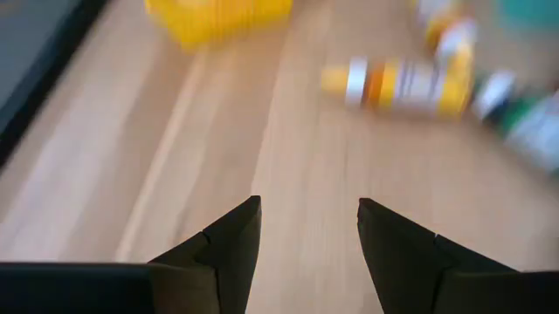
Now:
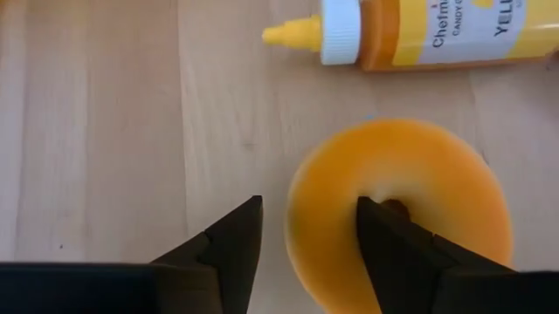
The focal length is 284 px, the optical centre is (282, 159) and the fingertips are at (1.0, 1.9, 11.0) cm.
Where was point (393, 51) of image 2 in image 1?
[377, 100]
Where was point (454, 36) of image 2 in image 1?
[407, 97]
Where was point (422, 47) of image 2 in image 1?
[392, 101]
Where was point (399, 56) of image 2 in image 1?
[381, 104]
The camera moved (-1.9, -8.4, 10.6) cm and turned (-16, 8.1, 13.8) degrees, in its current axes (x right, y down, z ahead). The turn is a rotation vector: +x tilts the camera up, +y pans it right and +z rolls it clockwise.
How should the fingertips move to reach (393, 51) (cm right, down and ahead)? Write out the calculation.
Same point in image 1: (377, 100)
Lens distortion: small
With the camera's turn undone = (377, 100) rotated by (16, -8.1, -13.8) degrees = (314, -5)
Disparity in x = 314 - 393 = -79 px
Pixels from centre = 314 - 282 = 32 px
Depth = (focal length * move right - pixels from centre * move ahead) / disparity = (284 * (-1.9) - 32 * 10.6) / (-79) = (-539.6 - 339.2) / (-79) = -878.8 / (-79) = 11.1 cm
Right of the camera = (x - centre x) * depth / focal length = (393 - 282) * 11.1 / 284 = 4.3 cm
Down from the camera = (y - centre y) * depth / focal length = (51 - 159) * 11.1 / 284 = -4.2 cm
From the fingertips = (right, down, depth) - fingertips = (4.3, -4.2, 11.1) - (1.0, 1.9, 11.0) = (3.3, -6.1, 0.1) cm
Is that point where the fingertips would close? no
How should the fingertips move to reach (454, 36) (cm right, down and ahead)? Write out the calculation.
Same point in image 1: (407, 97)
Lens distortion: small
With the camera's turn undone = (407, 97) rotated by (16, -8.1, -13.8) degrees = (344, -14)
Disparity in x = 344 - 454 = -110 px
Pixels from centre = 344 - 282 = 62 px
Depth = (focal length * move right - pixels from centre * move ahead) / disparity = (284 * (-1.9) - 62 * 10.6) / (-110) = (-539.6 - 657.2) / (-110) = -1196.8 / (-110) = 10.9 cm
Right of the camera = (x - centre x) * depth / focal length = (454 - 282) * 10.9 / 284 = 6.6 cm
Down from the camera = (y - centre y) * depth / focal length = (36 - 159) * 10.9 / 284 = -4.7 cm
From the fingertips = (right, down, depth) - fingertips = (6.6, -4.7, 10.9) - (1.0, 1.9, 11.0) = (5.6, -6.6, -0.1) cm
Is that point where the fingertips would close? no
